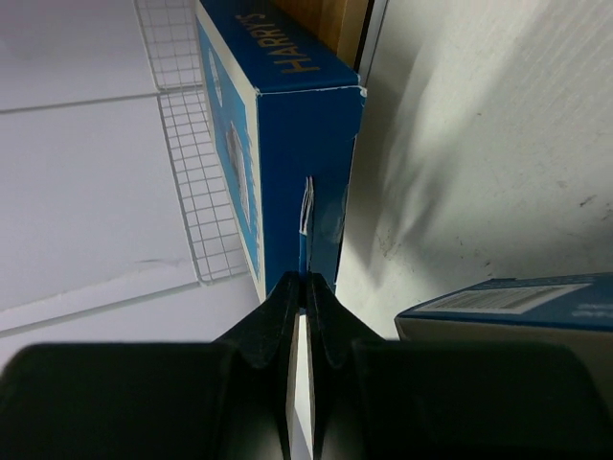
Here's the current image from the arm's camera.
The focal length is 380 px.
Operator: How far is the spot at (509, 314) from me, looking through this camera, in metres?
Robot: about 0.066 m
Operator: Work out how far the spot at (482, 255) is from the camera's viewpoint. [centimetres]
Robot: about 11.1 cm
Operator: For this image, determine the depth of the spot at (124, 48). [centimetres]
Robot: about 31.5 cm
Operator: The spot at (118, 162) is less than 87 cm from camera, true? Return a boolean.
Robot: true
